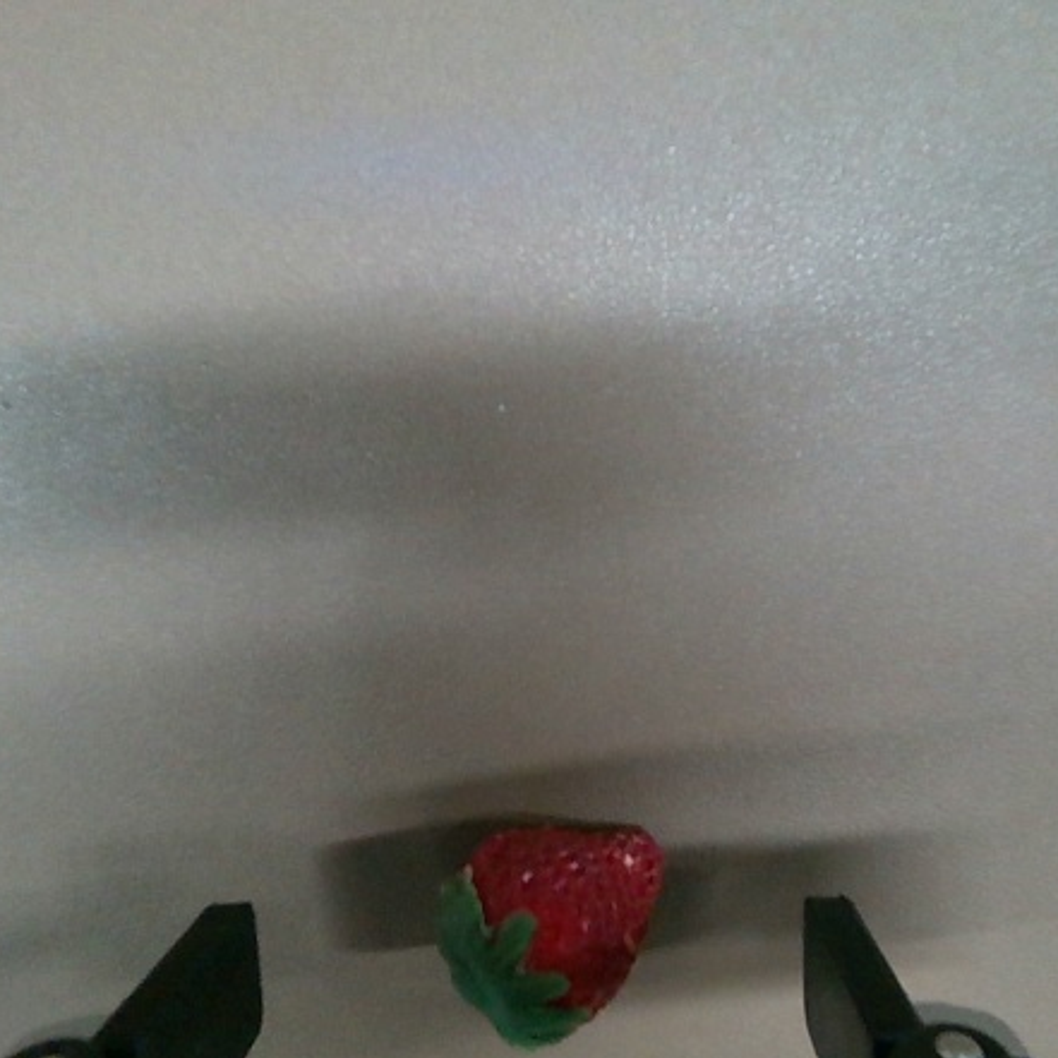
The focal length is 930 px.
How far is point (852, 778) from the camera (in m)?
0.15
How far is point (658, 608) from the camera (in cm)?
14.7
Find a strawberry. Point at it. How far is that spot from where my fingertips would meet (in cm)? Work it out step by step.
Where the fingertips would meet: pixel (532, 917), depth ≈ 16.4 cm
Strawberry: pixel (548, 910), depth ≈ 14.2 cm
Ahead = object depth - fingertip depth = 14.2 - 16.4 = -2.2 cm
Right of the fingertips ≈ 0.4 cm
Down from the fingertips ≈ -0.9 cm
Straight-line distance = √(ahead² + right² + down²) = √((-2.2)² + 0.4² + (-0.9)²) = 2.4 cm
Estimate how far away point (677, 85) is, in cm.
12.8
